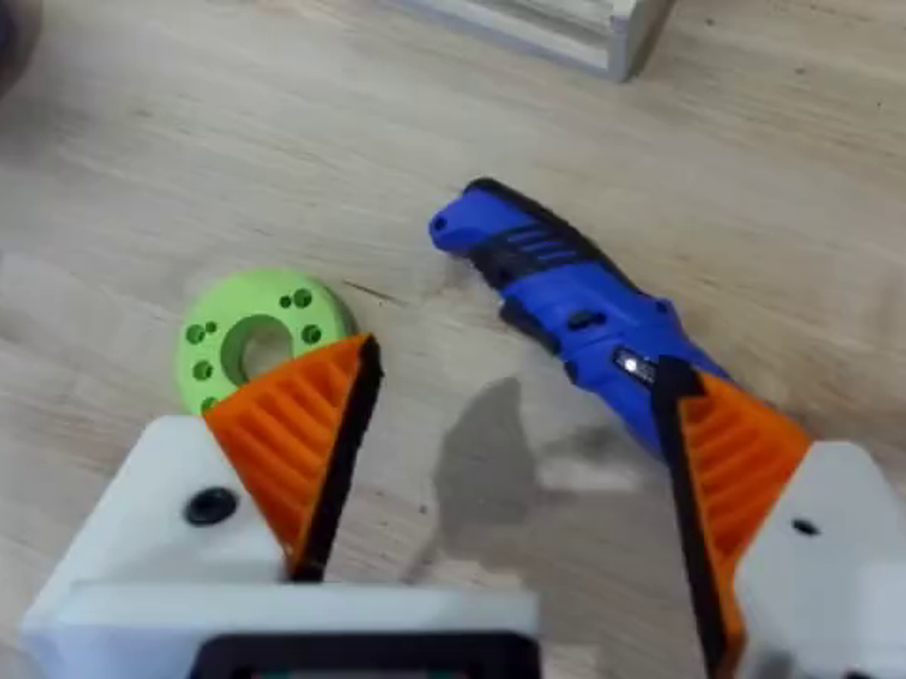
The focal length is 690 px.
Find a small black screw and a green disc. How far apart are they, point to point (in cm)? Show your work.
Small black screw: at (210, 508), depth ≈ 14.4 cm
Green disc: at (268, 302), depth ≈ 34.1 cm
Difference across the image ≈ 7.4 cm
Depth difference = 34.1 - 14.4 = 19.7 cm
Distance = sqrt(difference across the image^2 + depth difference^2) = sqrt(7.4^2 + 19.7^2) = 21.0 cm
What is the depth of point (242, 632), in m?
0.114
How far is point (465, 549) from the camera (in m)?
0.327
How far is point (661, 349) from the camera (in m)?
0.292
